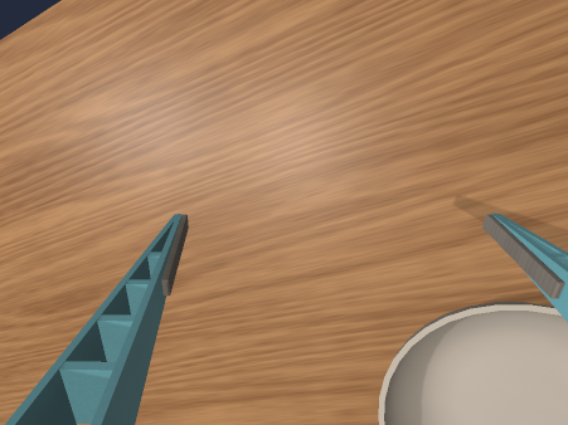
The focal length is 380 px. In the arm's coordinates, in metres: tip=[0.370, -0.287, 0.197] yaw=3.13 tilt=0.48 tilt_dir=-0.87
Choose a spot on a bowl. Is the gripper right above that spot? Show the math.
Bowl: pixel (504, 396)
Spot straight below the gripper: (357, 182)
Offset right in the image ≈ 0.081 m
Offset up in the image ≈ -0.118 m
Image right, in the arm's axes = (cos(yaw), sin(yaw)) = (cos(3.13), sin(3.13)) = (-1.000, 0.012)
Image up, in the arm's axes = (-sin(yaw), cos(yaw)) = (-0.012, -1.000)
Move = offset right * image right + offset up * image up = 0.081 * (-1.000, 0.012) + (-0.118) * (-0.012, -1.000) = (-0.080, 0.119) m
Target = tip + move = (0.370, -0.287) + (-0.080, 0.119) = (0.290, -0.168) m
Length of the move = sqrt((-0.080)^2 + 0.119^2) = 0.143 m
Lined up (within 0.02 m)? 0.143 >= 0.02, so no
